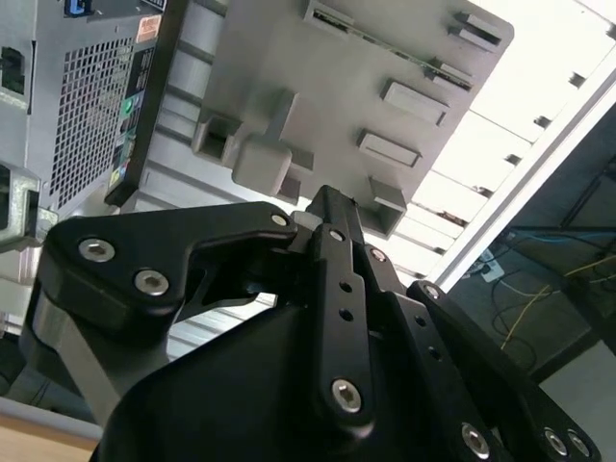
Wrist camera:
Q: Along the viewing direction, how far away is the surface at (x=303, y=220)?
A) 9 in
B) 5 in
A: B) 5 in
Q: Give me the range from the camera to the grey tray at (x=318, y=87).
A) 28 in
B) 13 in
C) 135 in
D) 62 in
A: B) 13 in
Q: Measure the straight-line distance from the surface at (x=352, y=331) to the grey tray at (x=318, y=87).
A) 22 in
B) 45 in
C) 91 in
D) 11 in
A: D) 11 in
Q: Tell me the distance from the viewpoint to the surface at (x=534, y=258).
A) 356 in
B) 188 in
C) 53 in
D) 100 in
A: C) 53 in
